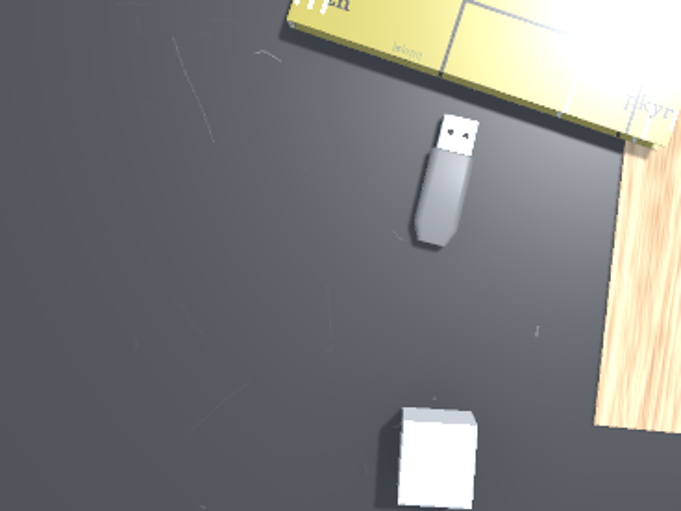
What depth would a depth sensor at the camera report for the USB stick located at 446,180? 309 mm.
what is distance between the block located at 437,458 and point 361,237 79 mm.
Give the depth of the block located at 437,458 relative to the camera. 295 mm.
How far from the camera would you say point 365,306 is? 321 mm.
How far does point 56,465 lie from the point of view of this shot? 329 mm.
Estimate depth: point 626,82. 300 mm.
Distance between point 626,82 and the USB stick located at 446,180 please 67 mm.
